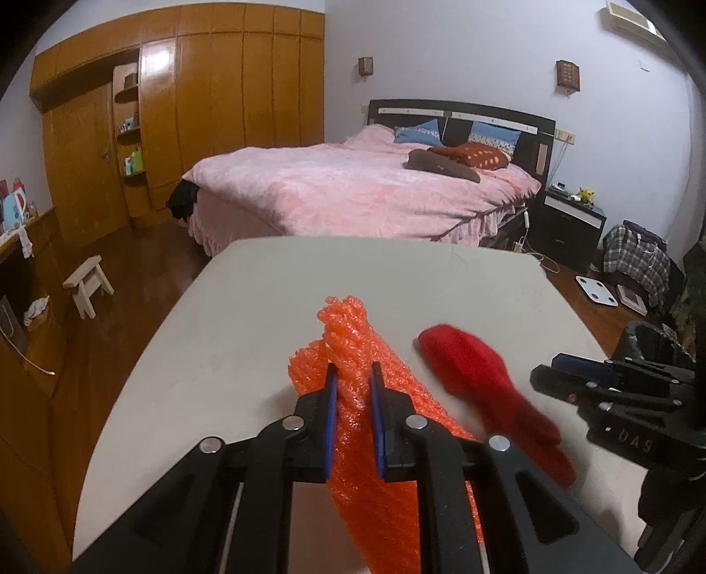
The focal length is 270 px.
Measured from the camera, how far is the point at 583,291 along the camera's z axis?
4.023ft

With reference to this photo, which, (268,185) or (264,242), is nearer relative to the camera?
(264,242)

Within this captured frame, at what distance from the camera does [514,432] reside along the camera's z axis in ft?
0.521

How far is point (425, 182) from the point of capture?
2.650ft

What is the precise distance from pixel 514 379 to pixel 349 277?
23.5 cm

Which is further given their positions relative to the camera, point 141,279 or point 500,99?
point 500,99

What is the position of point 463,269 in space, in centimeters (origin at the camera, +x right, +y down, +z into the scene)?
(16.7, -4.9, 38.3)

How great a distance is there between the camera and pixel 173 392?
0.203 m

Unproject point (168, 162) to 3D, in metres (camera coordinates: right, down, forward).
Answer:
(-1.854, -1.397, 1.984)

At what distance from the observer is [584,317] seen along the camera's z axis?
1.038 meters

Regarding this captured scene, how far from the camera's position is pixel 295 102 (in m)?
2.588

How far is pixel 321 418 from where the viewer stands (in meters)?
0.082

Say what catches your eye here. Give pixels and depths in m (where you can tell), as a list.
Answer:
- plaid bag (636,260)
- small white stool (89,285)
- table (362,282): 0.348 m
- dark wooden floor (131,260): 1.574 m
- pink bed (353,198): 0.631 m
- pale grey desk (264,309): 0.302 m

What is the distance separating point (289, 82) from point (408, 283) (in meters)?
3.388

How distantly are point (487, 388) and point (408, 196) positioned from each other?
2.092ft

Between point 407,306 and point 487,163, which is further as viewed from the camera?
point 487,163

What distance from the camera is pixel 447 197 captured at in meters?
0.801

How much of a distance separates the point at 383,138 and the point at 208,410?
2.452m
